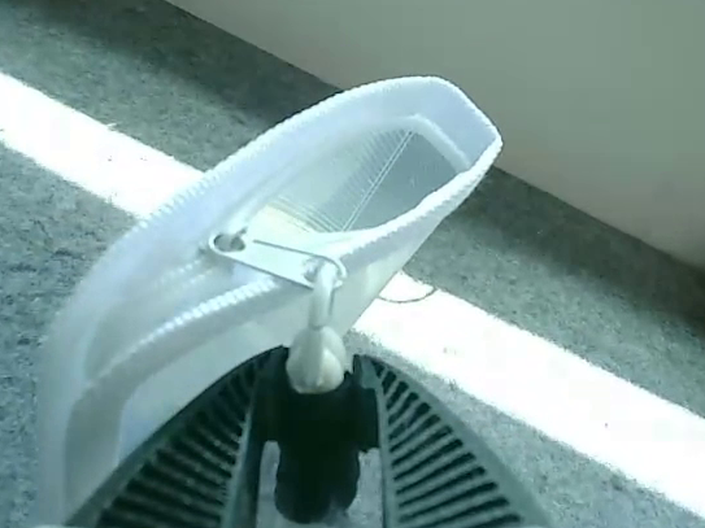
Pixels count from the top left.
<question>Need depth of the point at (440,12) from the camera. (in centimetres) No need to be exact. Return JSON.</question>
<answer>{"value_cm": 47}</answer>
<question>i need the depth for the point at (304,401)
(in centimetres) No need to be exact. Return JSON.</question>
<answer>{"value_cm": 12}</answer>
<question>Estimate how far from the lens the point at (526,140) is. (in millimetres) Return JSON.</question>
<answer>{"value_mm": 517}</answer>
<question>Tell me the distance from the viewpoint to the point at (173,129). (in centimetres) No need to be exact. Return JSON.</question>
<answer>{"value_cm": 43}</answer>
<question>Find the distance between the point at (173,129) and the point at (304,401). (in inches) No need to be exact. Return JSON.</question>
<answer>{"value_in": 14}</answer>
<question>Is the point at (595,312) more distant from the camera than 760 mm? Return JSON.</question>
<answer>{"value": false}</answer>
